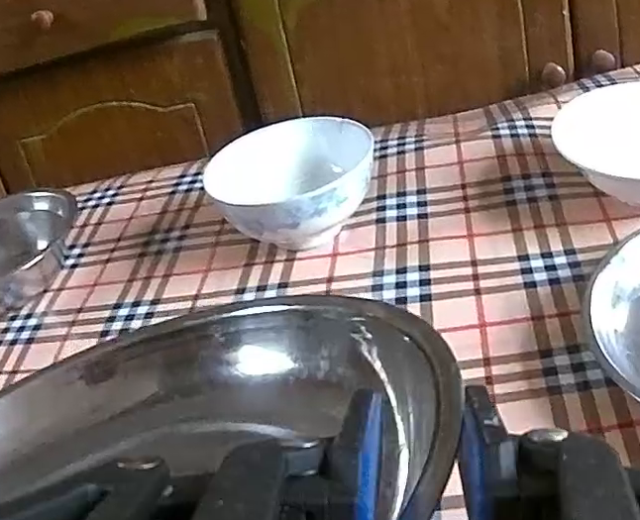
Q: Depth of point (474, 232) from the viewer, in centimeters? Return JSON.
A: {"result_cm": 53.4}
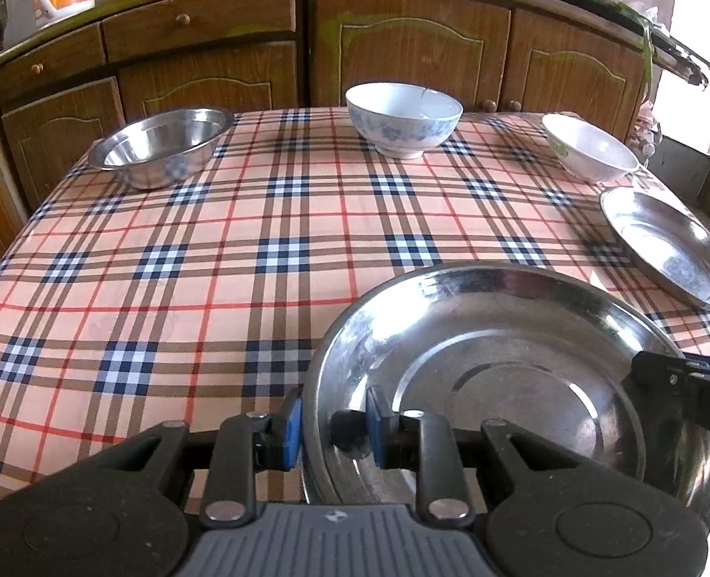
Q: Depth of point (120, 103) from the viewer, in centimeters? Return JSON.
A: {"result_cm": 60.7}
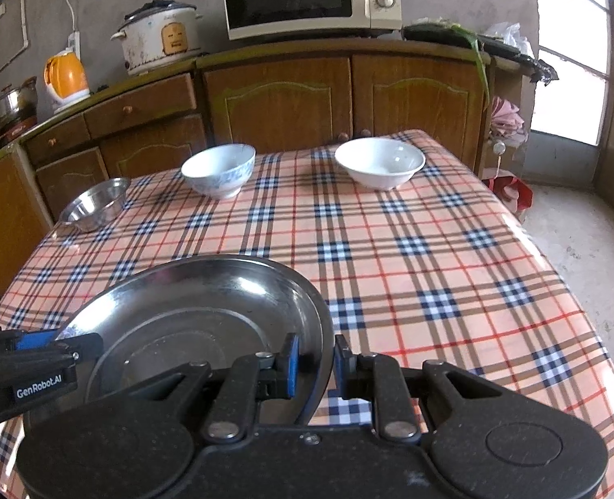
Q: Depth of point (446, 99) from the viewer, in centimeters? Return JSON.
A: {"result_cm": 68.3}
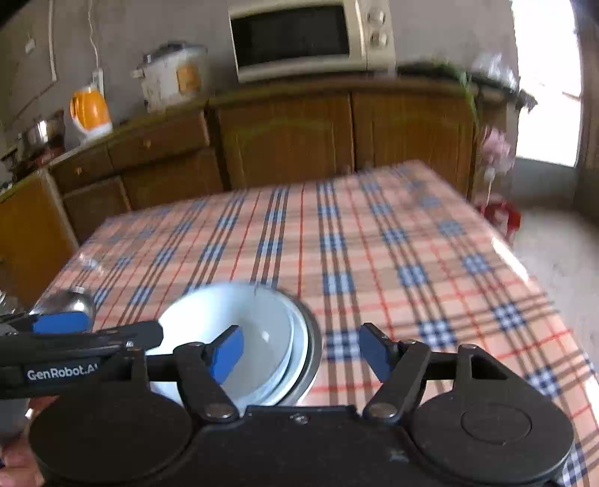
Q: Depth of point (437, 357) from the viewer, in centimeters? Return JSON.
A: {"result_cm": 8.1}
